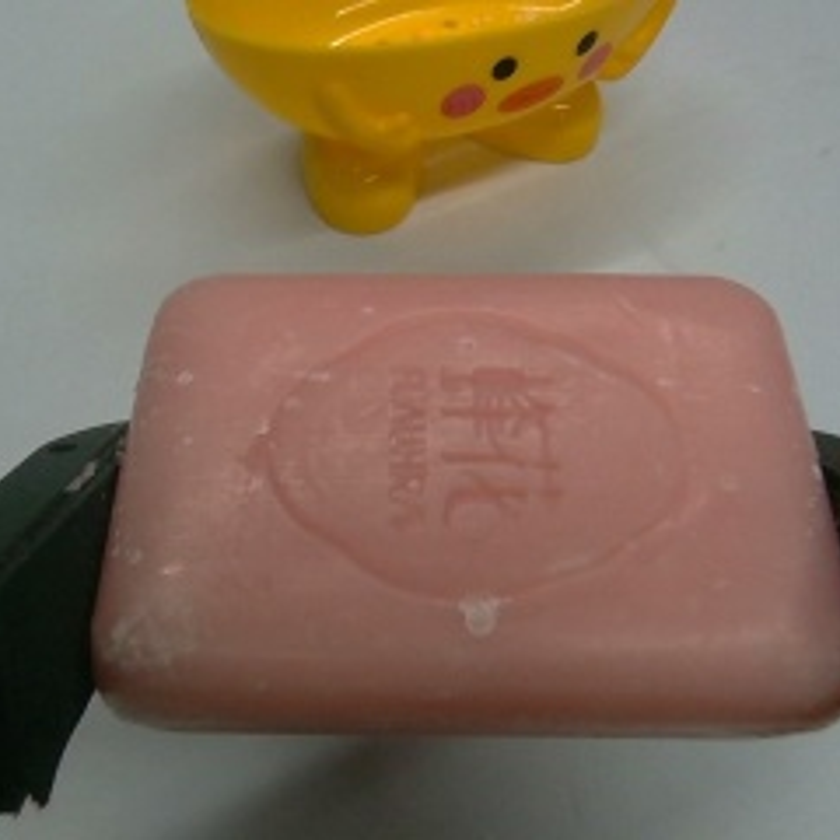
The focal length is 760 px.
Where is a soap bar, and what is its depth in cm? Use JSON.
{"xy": [474, 502], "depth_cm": 7.6}
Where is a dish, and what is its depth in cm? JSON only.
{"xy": [428, 89], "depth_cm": 15.7}
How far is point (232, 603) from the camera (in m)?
0.072
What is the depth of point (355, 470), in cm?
7.8
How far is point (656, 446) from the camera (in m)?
0.079
